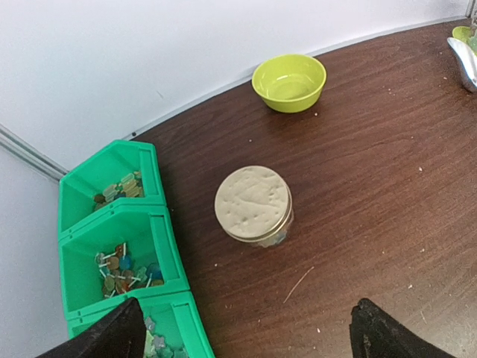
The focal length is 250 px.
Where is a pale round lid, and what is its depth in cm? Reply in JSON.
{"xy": [253, 205], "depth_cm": 26.5}
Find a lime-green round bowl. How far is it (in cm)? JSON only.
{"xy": [289, 80], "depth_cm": 39.3}
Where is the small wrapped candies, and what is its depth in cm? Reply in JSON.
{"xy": [123, 270], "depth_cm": 33.4}
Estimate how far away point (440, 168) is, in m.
0.28
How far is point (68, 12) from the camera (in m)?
0.24
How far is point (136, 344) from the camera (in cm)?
7.8
